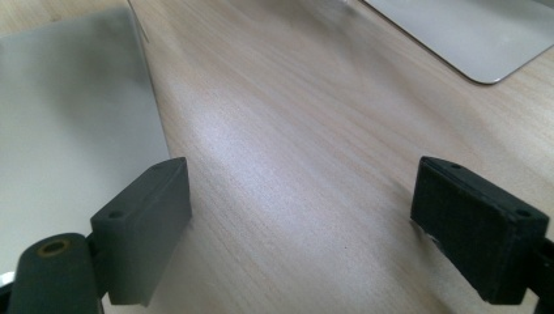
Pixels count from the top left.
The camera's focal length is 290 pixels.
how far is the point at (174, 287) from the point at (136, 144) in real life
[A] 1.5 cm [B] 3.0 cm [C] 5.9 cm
[C] 5.9 cm
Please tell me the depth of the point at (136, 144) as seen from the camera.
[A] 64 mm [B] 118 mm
[B] 118 mm
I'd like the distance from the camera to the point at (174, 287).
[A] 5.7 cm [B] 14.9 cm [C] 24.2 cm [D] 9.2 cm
[D] 9.2 cm
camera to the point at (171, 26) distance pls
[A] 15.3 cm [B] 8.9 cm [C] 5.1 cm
[A] 15.3 cm
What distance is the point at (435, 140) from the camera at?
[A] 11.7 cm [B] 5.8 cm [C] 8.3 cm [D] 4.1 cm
[A] 11.7 cm
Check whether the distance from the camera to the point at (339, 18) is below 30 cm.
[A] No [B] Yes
[B] Yes
